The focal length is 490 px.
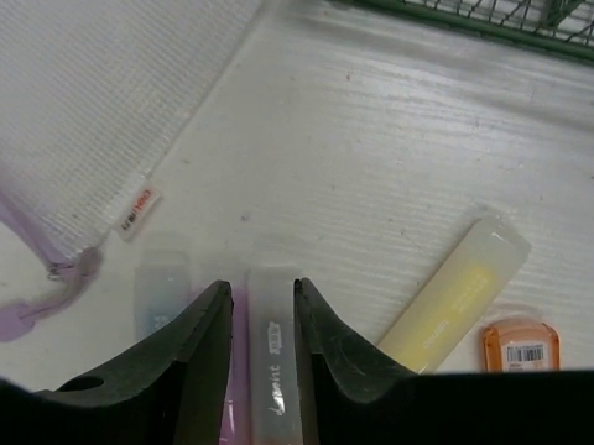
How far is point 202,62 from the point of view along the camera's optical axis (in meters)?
0.203

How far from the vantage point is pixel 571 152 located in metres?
0.196

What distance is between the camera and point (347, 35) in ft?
0.655

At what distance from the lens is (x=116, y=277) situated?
21.3 centimetres

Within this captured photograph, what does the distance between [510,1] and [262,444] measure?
8.16 inches

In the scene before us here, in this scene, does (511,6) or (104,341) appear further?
(104,341)

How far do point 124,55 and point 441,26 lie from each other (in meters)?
0.132

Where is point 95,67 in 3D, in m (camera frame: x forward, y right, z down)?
(0.207, -0.086, -0.067)

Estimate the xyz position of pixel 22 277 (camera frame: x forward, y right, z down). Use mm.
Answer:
(216, -124, 25)

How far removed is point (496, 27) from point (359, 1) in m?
0.054

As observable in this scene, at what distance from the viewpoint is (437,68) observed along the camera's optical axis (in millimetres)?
198

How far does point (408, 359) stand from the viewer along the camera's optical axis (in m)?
0.196

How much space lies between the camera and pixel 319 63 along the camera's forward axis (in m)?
0.201

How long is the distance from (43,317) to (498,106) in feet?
0.705

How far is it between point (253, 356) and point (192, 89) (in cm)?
11.6

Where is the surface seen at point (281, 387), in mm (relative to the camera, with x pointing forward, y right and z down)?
(209, -7, 71)

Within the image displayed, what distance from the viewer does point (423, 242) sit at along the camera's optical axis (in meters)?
0.202

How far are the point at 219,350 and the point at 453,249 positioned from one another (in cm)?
11.5

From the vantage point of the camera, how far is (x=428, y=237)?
20.2 cm
